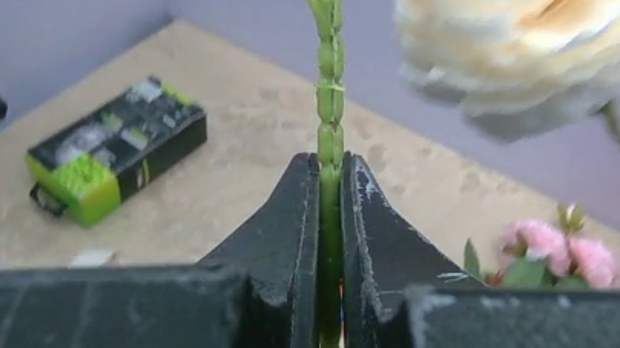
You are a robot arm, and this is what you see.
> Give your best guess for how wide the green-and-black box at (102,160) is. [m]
I'd put it at 0.108 m.
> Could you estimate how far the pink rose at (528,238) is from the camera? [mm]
Looks like 633 mm.
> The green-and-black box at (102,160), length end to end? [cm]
Maybe 20.3 cm.
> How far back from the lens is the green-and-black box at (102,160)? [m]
Approximately 0.653 m.
